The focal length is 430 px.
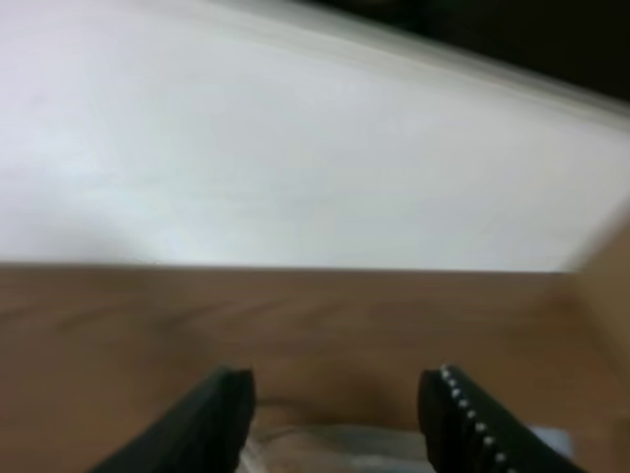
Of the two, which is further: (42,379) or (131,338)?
(131,338)

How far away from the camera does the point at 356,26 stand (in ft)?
1.54

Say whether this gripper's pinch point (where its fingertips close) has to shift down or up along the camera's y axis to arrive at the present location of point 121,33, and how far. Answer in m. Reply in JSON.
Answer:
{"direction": "up", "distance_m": 0.222}

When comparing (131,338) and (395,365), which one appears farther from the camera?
(395,365)

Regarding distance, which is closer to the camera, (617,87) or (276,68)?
(276,68)

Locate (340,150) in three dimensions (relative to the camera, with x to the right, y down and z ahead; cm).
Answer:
(3.4, -11.2, 55.5)

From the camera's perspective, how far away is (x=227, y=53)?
436 millimetres

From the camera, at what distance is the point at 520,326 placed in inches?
30.95

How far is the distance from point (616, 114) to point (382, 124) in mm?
395

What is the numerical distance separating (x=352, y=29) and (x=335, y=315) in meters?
0.40

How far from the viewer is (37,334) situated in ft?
1.64

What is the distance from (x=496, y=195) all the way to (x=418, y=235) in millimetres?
146

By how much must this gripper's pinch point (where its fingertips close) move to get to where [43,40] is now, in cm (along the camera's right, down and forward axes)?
(-24.7, -21.0, 29.7)

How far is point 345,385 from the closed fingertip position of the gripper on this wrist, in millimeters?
515

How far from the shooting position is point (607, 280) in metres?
0.90

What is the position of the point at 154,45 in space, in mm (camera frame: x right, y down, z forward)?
(-154, -183, 416)

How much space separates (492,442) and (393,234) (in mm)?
651

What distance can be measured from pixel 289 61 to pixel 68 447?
453 mm

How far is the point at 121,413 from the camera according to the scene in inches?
18.47

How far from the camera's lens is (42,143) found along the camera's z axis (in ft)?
1.50

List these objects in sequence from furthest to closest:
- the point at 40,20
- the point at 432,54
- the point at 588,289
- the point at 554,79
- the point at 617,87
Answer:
1. the point at 588,289
2. the point at 617,87
3. the point at 554,79
4. the point at 432,54
5. the point at 40,20

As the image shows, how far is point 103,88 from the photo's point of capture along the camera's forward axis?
0.43 m

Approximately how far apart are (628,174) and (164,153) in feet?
2.57

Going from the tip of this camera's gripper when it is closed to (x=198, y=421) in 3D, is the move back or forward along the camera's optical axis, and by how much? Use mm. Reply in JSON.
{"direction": "back", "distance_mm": 26}

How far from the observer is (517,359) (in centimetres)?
72.1

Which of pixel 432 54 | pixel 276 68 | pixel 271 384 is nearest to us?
pixel 276 68

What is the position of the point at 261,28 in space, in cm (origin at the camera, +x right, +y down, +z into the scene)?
(-5.3, -20.9, 43.1)
